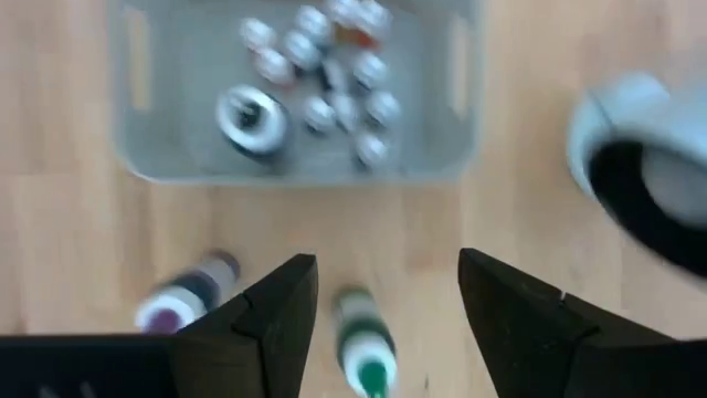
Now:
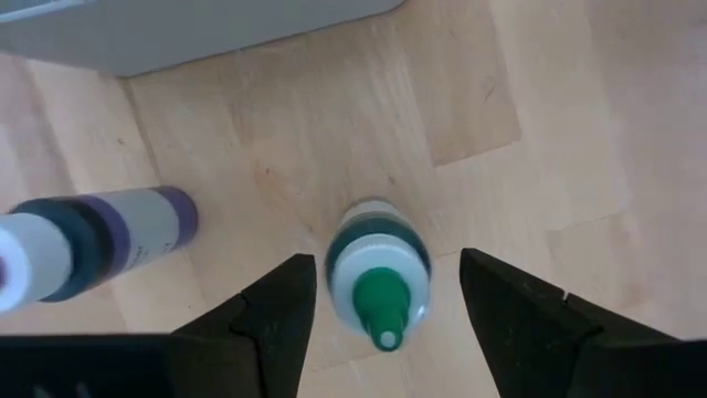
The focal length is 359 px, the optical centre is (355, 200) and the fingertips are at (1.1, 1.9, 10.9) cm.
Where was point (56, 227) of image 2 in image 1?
[194, 297]
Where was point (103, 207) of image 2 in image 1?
[206, 277]
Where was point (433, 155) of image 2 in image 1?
[406, 264]
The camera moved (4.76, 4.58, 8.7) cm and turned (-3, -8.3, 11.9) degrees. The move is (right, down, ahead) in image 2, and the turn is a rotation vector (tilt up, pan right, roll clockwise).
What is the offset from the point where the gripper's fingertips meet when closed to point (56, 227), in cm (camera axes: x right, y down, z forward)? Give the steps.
Match in image 1: (194, 297)
Lens distortion: small
Without the rotation = (194, 297) rotated by (3, 8.3, -11.9) degrees = (274, 297)
Disparity in x = 274 − 56 = 218 px
Pixels from centre = 274 − 355 = -81 px
Depth = (focal length × move right − pixels from centre × move ahead) ÷ disparity = (359 × 4.76 − (-81) × 8.7) ÷ 218 = (1708.84 − (-704.7)) ÷ 218 = 2413.54 ÷ 218 = 11.1 cm
Right of the camera ≈ -9.4 cm
Down from the camera ≈ 0.8 cm
From the fingertips = (right, down, depth) − fingertips = (-9.4, 0.8, 11.1) − (1.1, 1.9, 10.9) = (-10.5, -1.1, 0.2) cm
Would closing now pinch that exact spot? no
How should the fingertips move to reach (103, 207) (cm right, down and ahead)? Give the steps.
Match in image 1: (206, 277)
Lens distortion: small
Without the rotation = (206, 277) rotated by (3, 8.3, -11.9) degrees = (281, 277)
Disparity in x = 281 − 103 = 178 px
Pixels from centre = 281 − 355 = -74 px
Depth = (focal length × move right − pixels from centre × move ahead) ÷ disparity = (359 × 4.76 − (-74) × 8.7) ÷ 178 = (1708.84 − (-643.8)) ÷ 178 = 2352.64 ÷ 178 = 13.2 cm
Right of the camera = (x − centre x) × depth ÷ focal length = (103 − 355) × 13.2 ÷ 359 = -9.3 cm
Down from the camera = (y − centre y) × depth ÷ focal length = (207 − 200) × 13.2 ÷ 359 = 0.3 cm
From the fingertips = (right, down, depth) − fingertips = (-9.3, 0.3, 13.2) − (1.1, 1.9, 10.9) = (-10.4, -1.6, 2.3) cm
Would closing now pinch that exact spot? no
